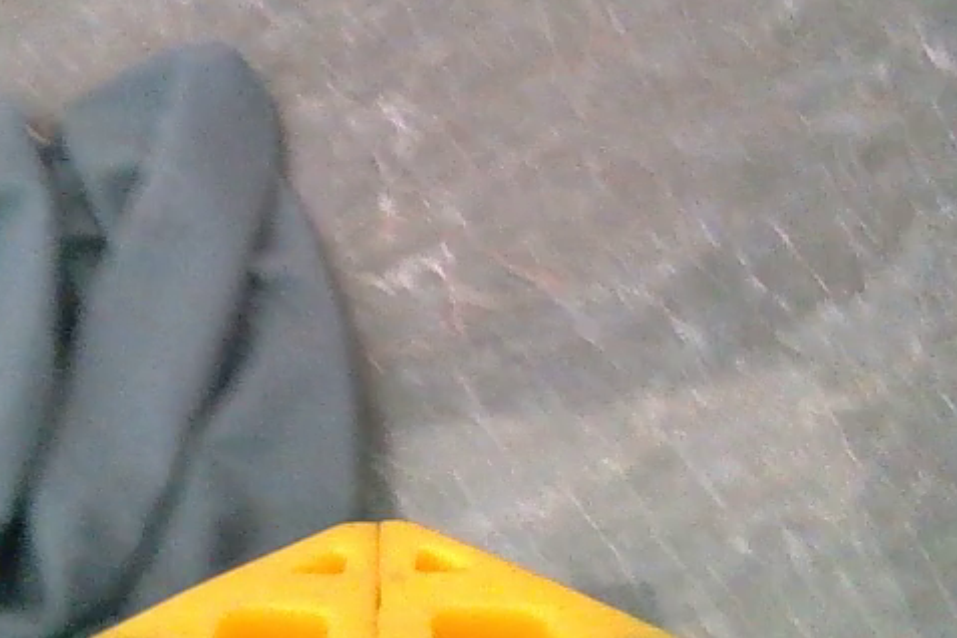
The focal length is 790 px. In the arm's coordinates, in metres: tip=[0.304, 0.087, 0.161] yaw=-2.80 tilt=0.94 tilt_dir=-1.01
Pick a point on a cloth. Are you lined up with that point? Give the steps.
Cloth: at (43, 378)
Where the gripper would land if lowered vertically: (533, 612)
Offset right in the picture ≈ -0.151 m
Offset up in the picture ≈ 0.071 m
Picture right, in the arm's axes = (cos(yaw), sin(yaw)) = (cos(-2.80), sin(-2.80)) = (-0.942, -0.335)
Picture up, in the arm's axes = (-sin(yaw), cos(yaw)) = (0.335, -0.942)
Move = offset right × picture right + offset up × picture up = -0.151 × (-0.942, -0.335) + 0.071 × (0.335, -0.942) = (0.166, -0.016) m
Target = tip + move = (0.304, 0.087) + (0.166, -0.016) = (0.470, 0.071) m
Distance to move = √(0.166² + (-0.016)²) = 0.167 m
Lined up (within 0.02 m)? 0.167 ≥ 0.02, so no
